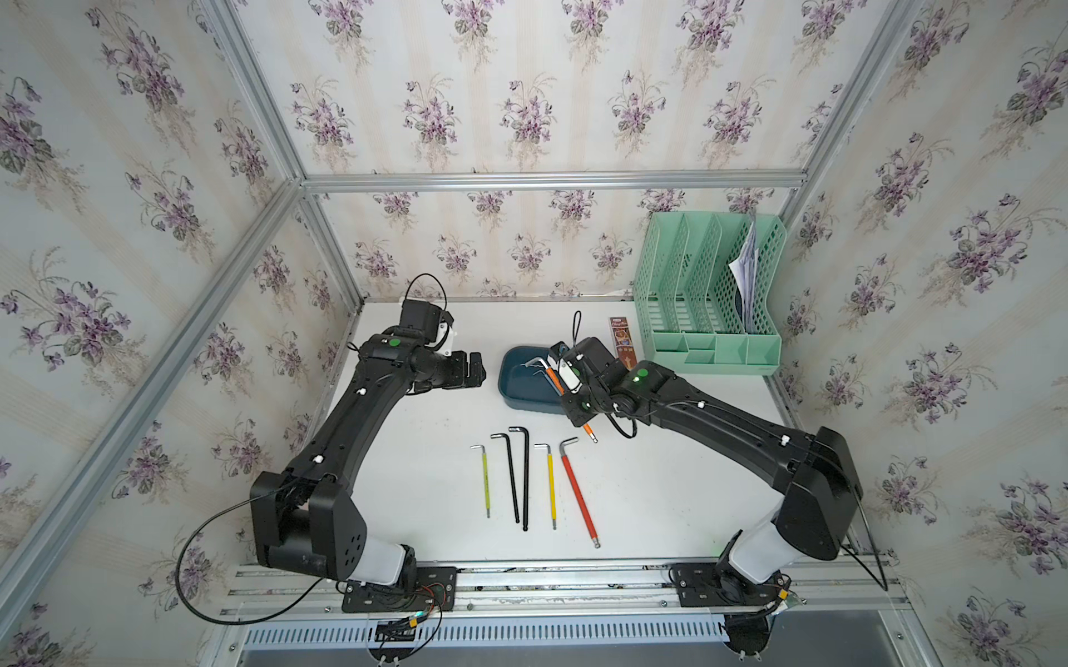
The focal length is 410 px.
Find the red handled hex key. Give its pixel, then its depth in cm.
(579, 501), 84.8 cm
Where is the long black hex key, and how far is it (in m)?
(525, 501), 0.846 m
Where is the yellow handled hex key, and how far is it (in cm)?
(552, 468), 89.5 cm
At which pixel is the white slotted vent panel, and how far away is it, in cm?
(686, 626), 71.6 cm
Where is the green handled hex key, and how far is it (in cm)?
(486, 494), 86.4 cm
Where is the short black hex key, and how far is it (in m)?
(501, 434), 0.944 m
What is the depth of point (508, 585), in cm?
76.3
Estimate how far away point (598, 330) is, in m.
1.15
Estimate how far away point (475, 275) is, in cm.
120.8
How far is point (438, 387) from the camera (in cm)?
73.2
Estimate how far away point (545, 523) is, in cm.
82.0
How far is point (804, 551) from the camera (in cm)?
47.5
